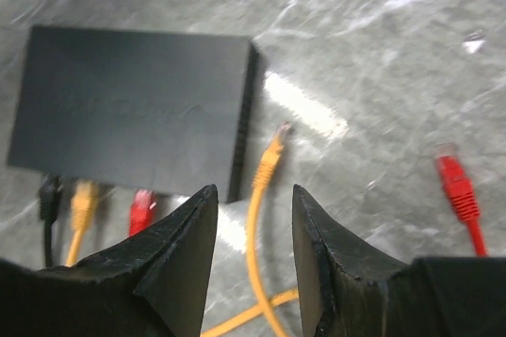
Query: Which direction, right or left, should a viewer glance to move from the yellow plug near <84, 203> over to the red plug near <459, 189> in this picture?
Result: Right
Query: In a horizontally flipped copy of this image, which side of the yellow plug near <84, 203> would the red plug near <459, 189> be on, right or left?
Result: Left
